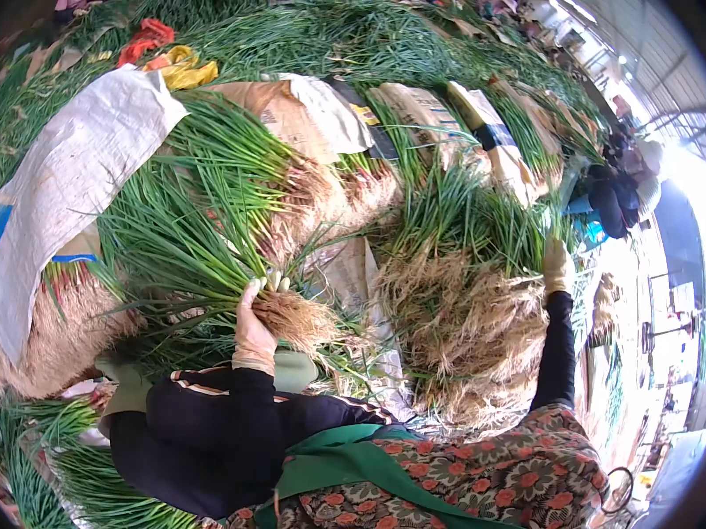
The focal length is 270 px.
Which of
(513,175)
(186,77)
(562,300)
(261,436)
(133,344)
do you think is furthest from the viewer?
(513,175)

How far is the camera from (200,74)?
74.1 centimetres

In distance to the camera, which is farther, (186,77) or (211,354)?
(186,77)

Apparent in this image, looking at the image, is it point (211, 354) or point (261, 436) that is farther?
point (211, 354)

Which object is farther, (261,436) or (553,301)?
(553,301)

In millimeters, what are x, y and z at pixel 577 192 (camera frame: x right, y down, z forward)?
(1624, -514, 1399)

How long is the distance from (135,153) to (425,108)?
95.6cm

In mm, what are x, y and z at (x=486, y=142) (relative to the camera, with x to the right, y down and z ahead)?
(570, -513, 967)

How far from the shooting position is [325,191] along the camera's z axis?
61.7cm

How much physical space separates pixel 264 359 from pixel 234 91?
726 millimetres

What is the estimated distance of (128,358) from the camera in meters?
0.501

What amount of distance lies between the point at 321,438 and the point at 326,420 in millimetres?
39

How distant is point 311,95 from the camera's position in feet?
2.573

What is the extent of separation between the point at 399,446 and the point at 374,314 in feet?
1.848

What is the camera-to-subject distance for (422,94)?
925 mm

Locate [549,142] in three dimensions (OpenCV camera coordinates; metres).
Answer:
(1.162, -0.707, 1.160)

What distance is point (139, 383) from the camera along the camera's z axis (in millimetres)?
444

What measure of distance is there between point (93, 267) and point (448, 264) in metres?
0.901

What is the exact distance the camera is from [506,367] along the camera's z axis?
1.898ft

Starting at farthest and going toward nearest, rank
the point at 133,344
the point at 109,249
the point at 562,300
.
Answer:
the point at 133,344 → the point at 109,249 → the point at 562,300

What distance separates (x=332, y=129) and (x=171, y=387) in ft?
2.579

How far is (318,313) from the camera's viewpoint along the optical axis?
39.8cm

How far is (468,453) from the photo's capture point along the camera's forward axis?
20.6 cm
